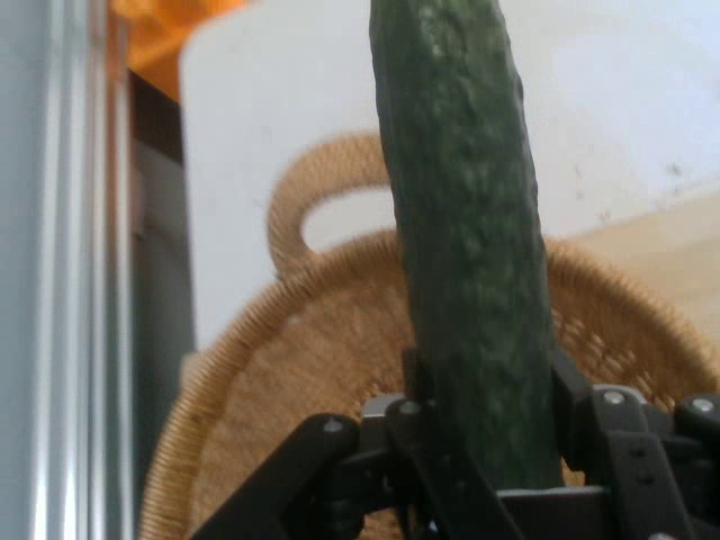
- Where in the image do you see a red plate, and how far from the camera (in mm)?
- There isn't a red plate in this view.
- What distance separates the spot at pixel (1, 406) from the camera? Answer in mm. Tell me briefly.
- That's 487 millimetres.
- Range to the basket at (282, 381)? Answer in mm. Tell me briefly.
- 343 millimetres or so.
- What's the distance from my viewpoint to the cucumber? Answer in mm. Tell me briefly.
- The depth is 140 millimetres.
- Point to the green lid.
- This image doesn't seem to have a green lid in it.
